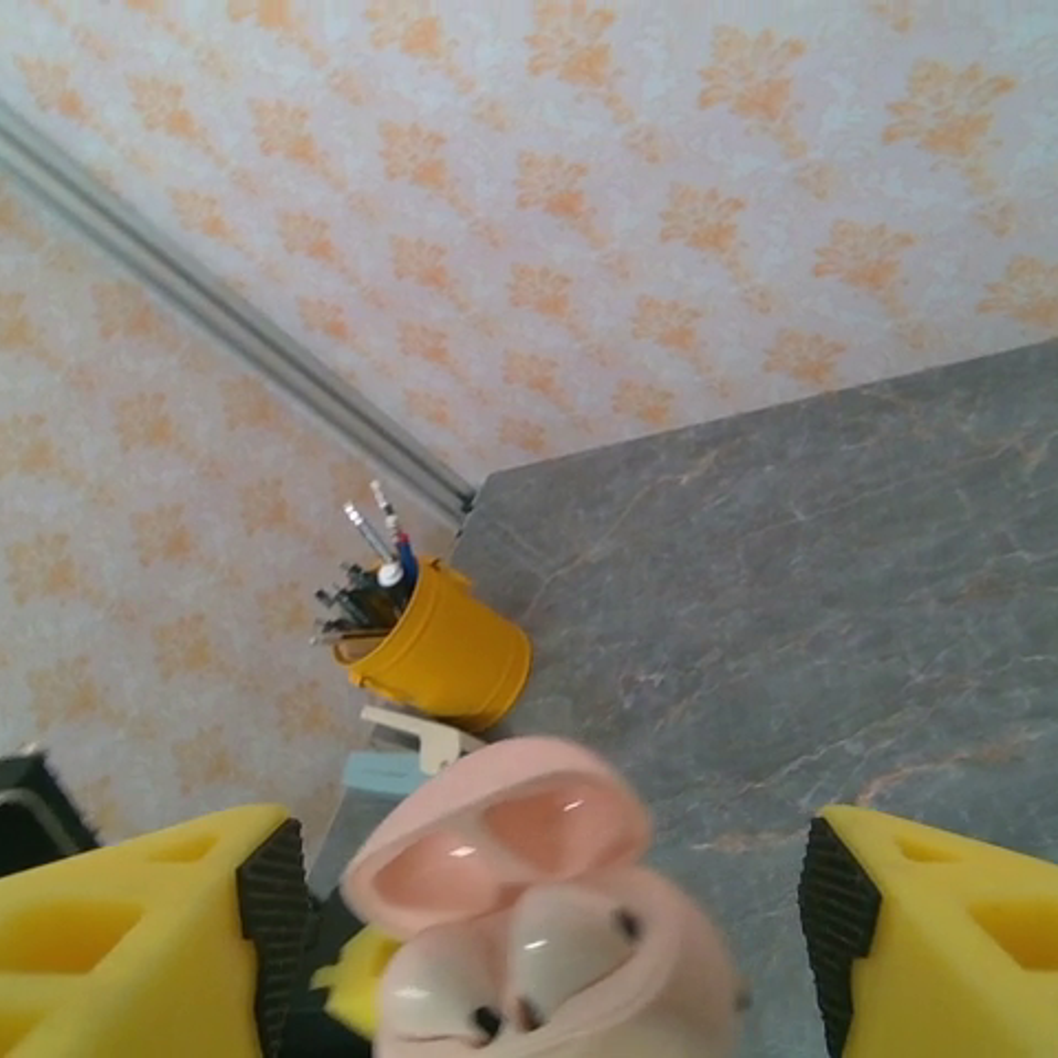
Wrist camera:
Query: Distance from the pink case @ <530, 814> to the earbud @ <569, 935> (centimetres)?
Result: 1.8 cm.
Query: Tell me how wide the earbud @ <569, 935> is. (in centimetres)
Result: 1.6 cm.
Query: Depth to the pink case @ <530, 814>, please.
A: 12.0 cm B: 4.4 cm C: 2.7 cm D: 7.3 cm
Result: A: 12.0 cm
